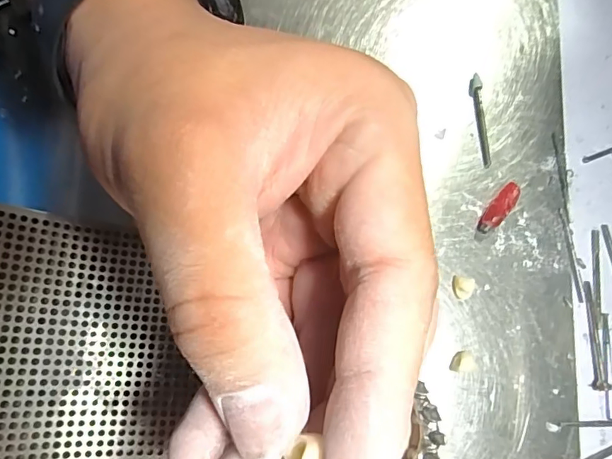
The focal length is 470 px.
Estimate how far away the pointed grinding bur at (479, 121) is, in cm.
22.0
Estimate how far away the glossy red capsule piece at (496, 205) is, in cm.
21.0
